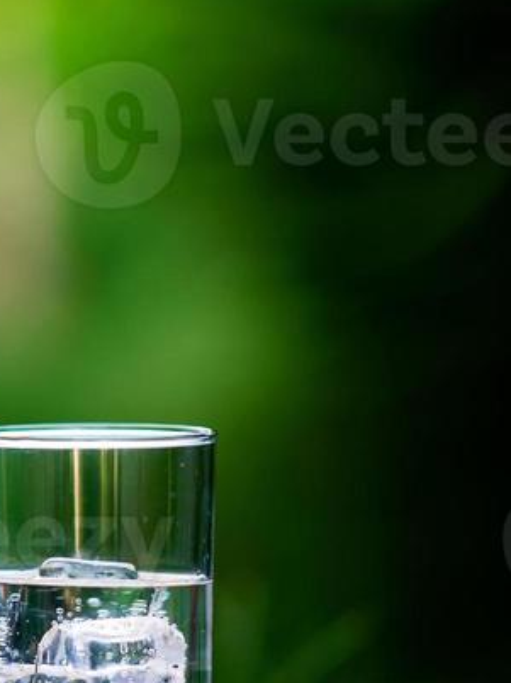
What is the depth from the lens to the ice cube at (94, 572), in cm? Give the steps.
Opposite edges: (39, 568), (138, 573)
Actual size parallel to the image plane ≈ 2.5 cm
Apparent size = √((138 - 39)² + (573 - 568)²) = 99 px
Focal length ≈ 5600 px
Depth = focal length · actual size / apparent size = 5600 · 2.5 / 99 = 141.4 cm
